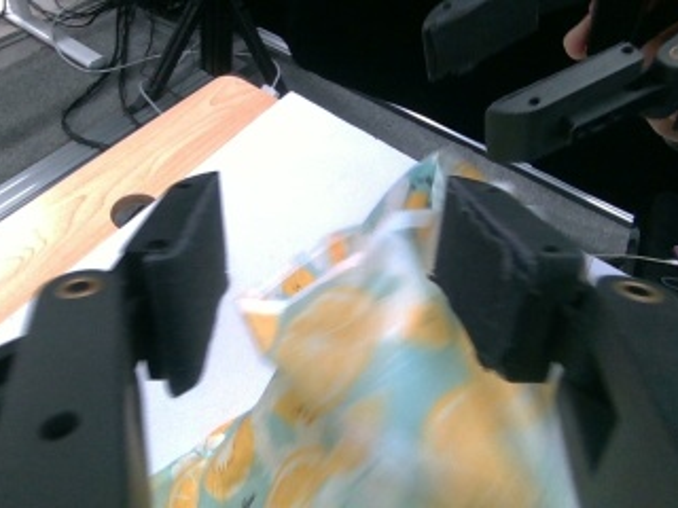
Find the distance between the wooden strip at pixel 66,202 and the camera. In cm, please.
42.6
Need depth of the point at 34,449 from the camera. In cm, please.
4.6
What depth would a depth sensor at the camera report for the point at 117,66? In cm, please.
148.9
